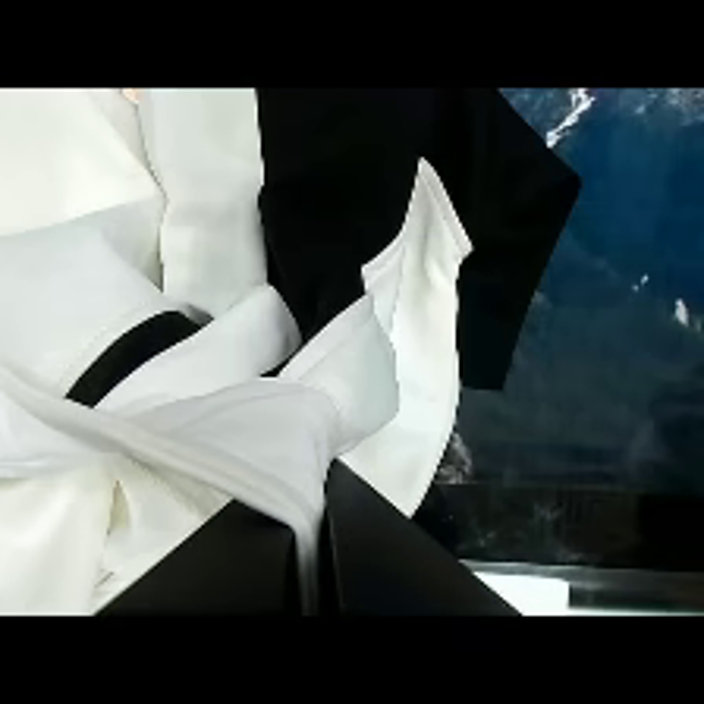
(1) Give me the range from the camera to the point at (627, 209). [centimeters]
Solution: Around 34.3 cm.
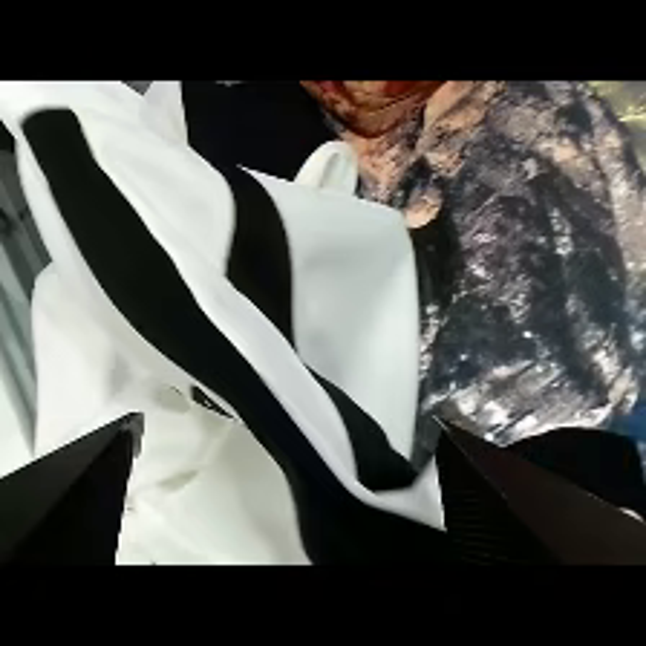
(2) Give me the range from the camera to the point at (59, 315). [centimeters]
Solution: Around 55.4 cm.
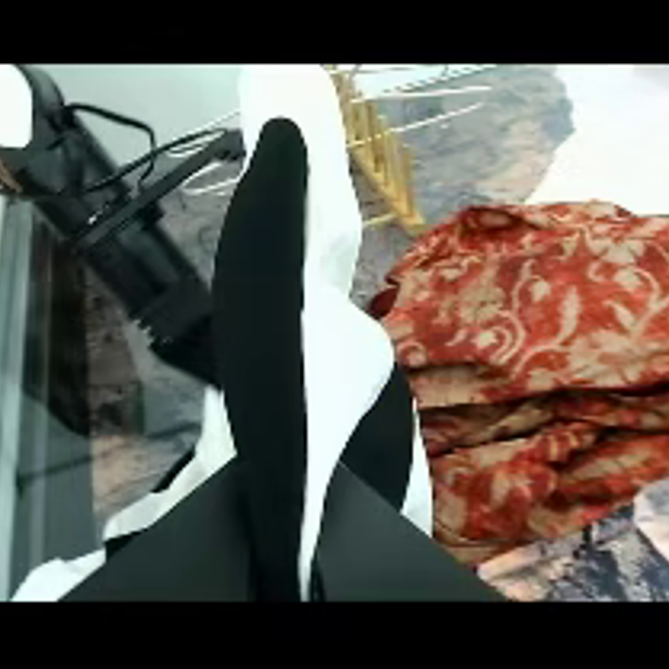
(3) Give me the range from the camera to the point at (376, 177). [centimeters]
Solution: Around 96.2 cm.
